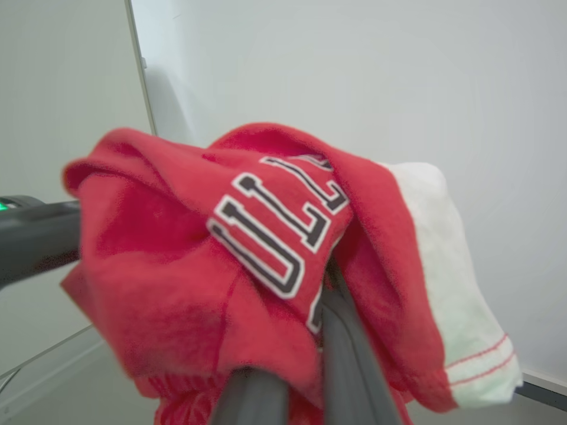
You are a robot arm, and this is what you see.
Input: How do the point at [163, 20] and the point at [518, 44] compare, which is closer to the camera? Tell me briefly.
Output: Pretty sure it's the point at [518, 44].
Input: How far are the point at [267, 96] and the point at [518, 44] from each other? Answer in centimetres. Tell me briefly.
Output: My estimate is 53.4 centimeters.
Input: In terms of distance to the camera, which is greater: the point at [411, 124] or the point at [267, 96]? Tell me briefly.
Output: Farther: the point at [267, 96]
